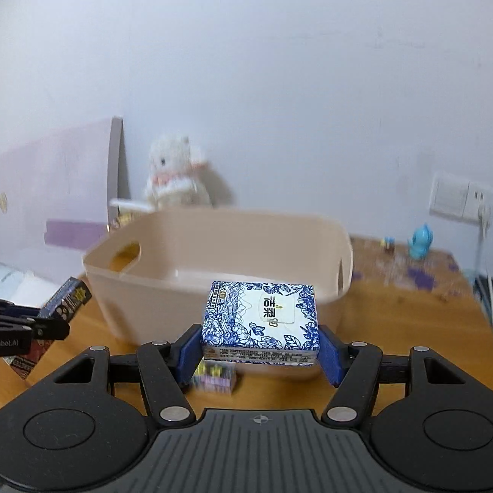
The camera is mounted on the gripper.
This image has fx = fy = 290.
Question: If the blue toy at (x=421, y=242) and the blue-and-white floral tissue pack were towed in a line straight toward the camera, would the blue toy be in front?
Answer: no

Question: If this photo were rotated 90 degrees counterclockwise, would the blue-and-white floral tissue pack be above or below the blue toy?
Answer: below

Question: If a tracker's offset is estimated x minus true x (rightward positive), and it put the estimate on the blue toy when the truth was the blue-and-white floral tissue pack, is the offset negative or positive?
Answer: positive

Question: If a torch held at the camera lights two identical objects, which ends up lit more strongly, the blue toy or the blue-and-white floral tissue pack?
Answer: the blue-and-white floral tissue pack

